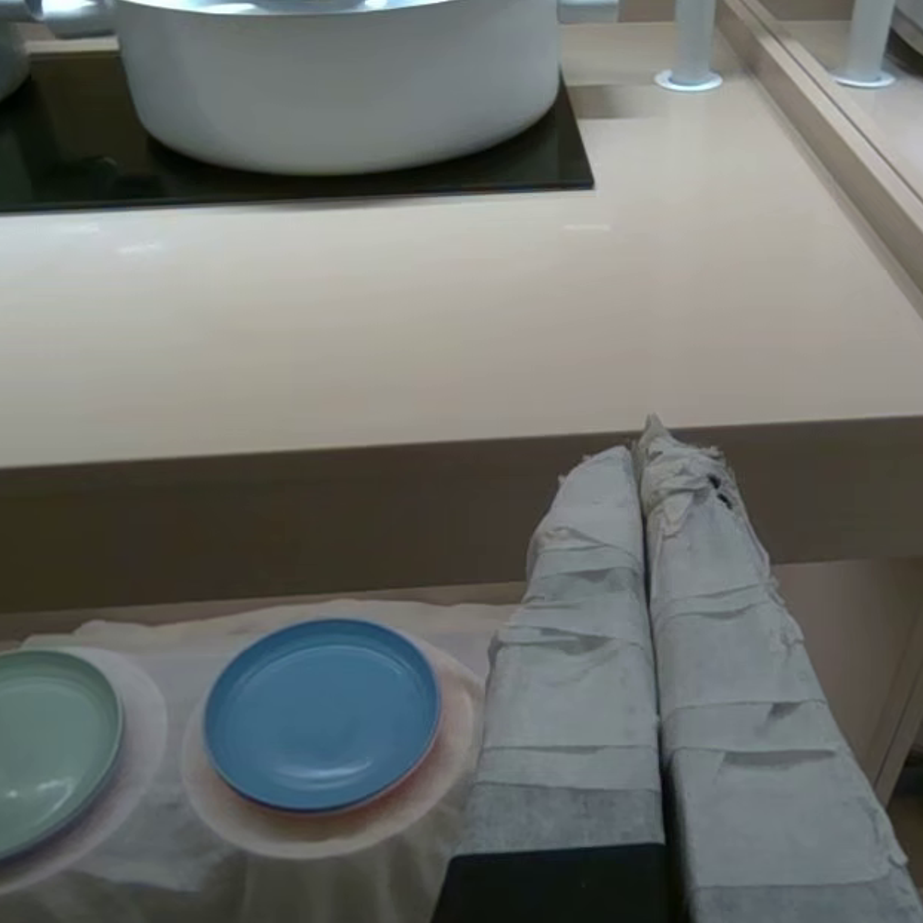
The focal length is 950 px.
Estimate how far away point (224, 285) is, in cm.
53.1
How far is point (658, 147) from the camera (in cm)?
67.9
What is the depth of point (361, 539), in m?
0.455
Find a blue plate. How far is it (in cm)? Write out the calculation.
Pixel: (322, 702)
Opposite edges: (209, 754), (435, 678)
Apparent size = sqrt((435 - 209)**2 + (754 - 678)**2) = 238 px
Physical size ~ 19.1 cm
Distance = focal length * physical size / apparent size = 950 * 19.1 / 238 = 76.2 cm
